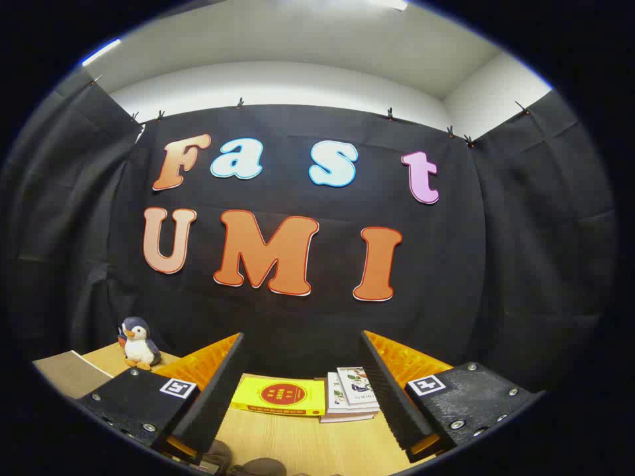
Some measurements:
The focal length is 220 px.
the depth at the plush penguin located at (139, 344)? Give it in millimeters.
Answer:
451
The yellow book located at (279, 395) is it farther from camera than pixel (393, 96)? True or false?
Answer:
False
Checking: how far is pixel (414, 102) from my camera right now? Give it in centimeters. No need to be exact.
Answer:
95
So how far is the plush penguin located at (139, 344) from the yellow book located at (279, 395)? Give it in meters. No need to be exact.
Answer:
0.50
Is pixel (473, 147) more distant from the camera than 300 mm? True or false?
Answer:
True
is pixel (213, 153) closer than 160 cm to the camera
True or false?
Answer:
True
